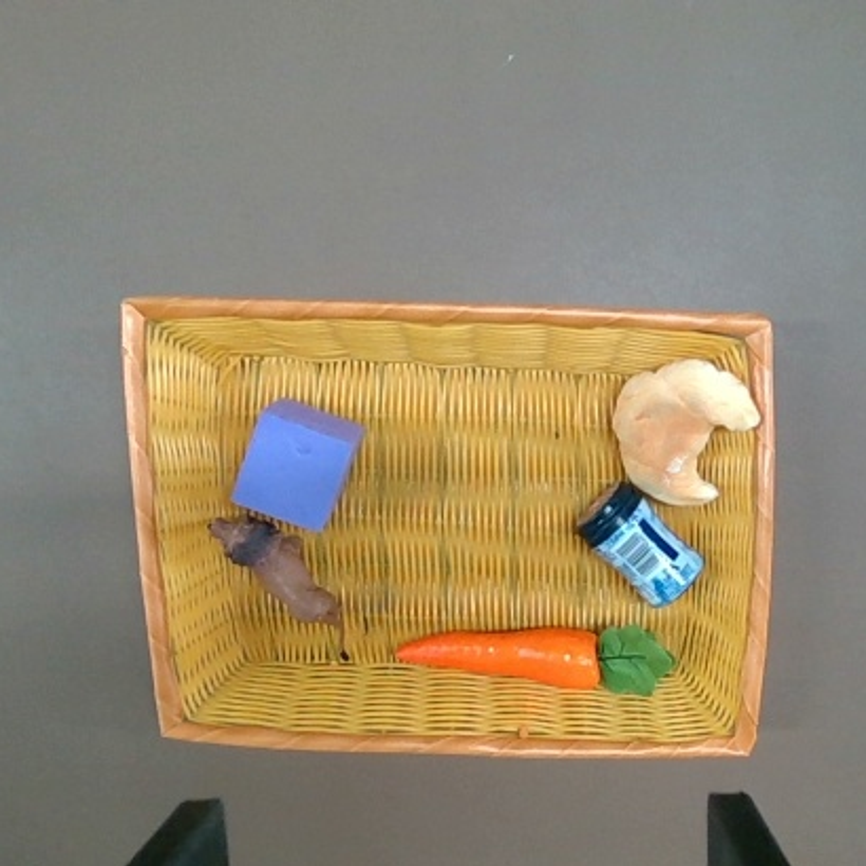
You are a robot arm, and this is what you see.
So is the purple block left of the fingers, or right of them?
Left.
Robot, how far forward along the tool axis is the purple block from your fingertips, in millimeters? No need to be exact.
349 mm.
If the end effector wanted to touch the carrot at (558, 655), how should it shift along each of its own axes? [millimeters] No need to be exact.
Right 38 mm, down 86 mm, forward 389 mm.
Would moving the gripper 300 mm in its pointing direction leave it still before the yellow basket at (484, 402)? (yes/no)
Yes.
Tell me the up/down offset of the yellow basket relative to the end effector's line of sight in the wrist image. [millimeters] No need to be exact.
Up 87 mm.
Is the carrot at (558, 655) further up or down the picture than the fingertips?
Up.
